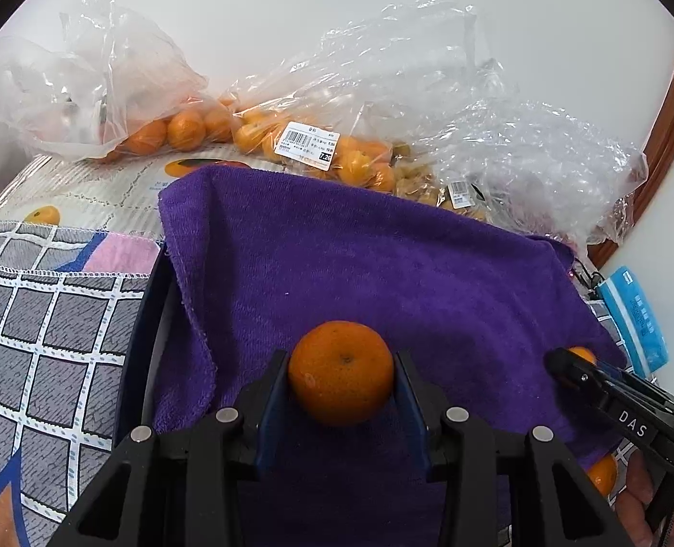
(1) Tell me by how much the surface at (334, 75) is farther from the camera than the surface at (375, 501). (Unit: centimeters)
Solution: 14.1 cm.
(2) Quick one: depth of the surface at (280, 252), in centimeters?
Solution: 17.8 cm.
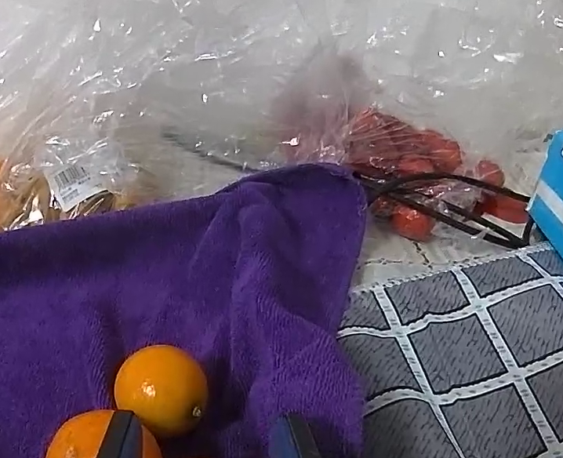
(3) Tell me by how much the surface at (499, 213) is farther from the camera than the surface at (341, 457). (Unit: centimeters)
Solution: 16.1 cm.
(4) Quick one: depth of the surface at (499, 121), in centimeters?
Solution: 31.8 cm.
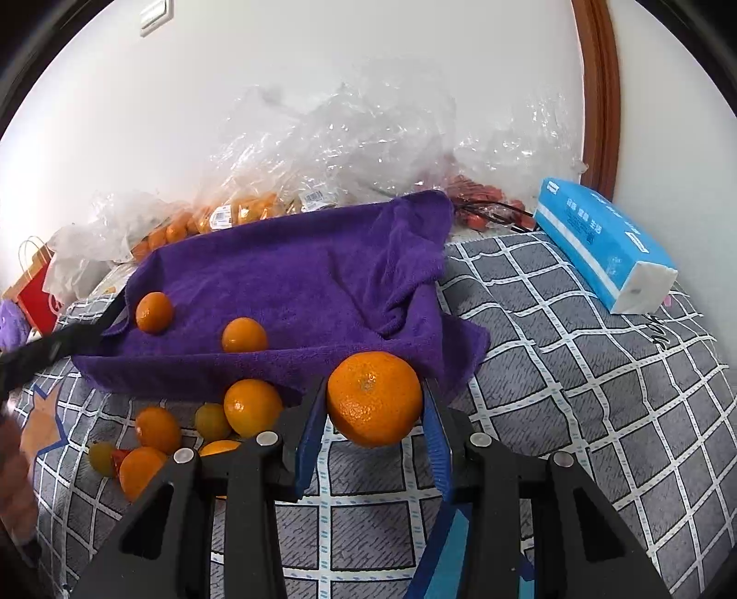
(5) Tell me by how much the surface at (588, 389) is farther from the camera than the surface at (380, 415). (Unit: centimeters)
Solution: 3.1 cm.
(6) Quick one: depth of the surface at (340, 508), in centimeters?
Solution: 11.0 cm.
